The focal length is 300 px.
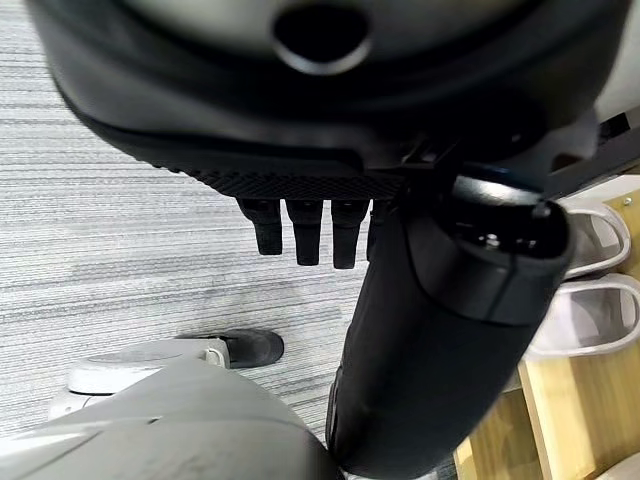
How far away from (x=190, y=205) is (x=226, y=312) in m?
0.20

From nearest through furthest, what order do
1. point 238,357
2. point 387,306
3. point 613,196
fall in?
point 387,306 → point 613,196 → point 238,357

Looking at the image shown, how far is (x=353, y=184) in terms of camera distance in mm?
71

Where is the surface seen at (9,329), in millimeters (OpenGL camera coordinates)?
(-479, -113, -440)

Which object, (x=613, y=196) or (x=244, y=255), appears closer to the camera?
(x=613, y=196)

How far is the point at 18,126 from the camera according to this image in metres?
0.47

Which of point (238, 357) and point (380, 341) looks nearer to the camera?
point (380, 341)

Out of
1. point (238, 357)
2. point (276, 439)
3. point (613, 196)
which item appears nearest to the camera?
point (276, 439)

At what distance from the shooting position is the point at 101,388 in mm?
212

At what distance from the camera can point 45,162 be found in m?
0.48

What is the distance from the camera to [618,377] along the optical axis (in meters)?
0.39

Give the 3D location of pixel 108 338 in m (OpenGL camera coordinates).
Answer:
(-0.354, -0.134, -0.475)

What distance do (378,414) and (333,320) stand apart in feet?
1.66

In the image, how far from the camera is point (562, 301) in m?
0.34

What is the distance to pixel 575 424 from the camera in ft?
1.16

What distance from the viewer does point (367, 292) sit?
6.7cm

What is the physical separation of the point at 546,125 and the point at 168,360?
29.5 cm

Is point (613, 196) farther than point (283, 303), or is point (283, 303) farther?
point (283, 303)

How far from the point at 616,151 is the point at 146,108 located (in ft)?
1.11

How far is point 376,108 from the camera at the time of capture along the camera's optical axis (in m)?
0.05

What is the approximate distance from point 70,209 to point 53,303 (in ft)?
0.48

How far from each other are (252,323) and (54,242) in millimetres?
327

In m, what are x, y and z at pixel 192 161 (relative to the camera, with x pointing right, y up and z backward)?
(-0.027, 0.017, -0.058)
